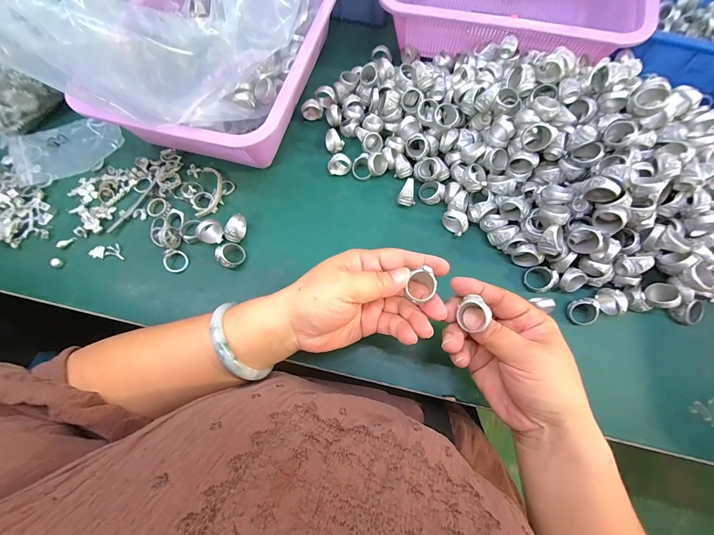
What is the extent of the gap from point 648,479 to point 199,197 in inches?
56.07

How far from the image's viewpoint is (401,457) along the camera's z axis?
6.97 inches

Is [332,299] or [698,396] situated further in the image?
[698,396]

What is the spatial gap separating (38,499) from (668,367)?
1.487 ft

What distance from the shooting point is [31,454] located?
0.164 meters

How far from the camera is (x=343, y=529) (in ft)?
0.468

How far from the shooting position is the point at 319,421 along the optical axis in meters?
0.191

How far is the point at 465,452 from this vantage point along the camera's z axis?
11.43 inches

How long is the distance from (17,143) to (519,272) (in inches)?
23.37

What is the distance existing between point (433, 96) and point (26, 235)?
0.472 metres

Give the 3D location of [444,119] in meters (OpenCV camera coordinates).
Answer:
(0.100, -0.168, 0.347)

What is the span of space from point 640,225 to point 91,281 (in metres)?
0.545

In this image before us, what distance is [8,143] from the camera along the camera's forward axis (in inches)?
14.34

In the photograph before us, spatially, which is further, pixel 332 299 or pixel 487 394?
pixel 487 394

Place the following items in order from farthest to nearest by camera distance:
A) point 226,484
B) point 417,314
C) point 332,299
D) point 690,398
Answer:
point 690,398 > point 417,314 > point 332,299 > point 226,484

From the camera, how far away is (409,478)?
0.168 m

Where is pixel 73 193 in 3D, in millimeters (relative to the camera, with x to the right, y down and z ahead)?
(-324, -85, 347)

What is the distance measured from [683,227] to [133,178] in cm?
57.3

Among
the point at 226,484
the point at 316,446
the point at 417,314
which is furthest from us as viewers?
the point at 417,314

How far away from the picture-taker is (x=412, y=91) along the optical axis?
353 millimetres

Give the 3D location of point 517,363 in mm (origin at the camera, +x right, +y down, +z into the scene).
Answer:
(110, 66, 210)

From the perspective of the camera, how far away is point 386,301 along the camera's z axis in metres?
0.251

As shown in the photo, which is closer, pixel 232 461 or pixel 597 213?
pixel 232 461
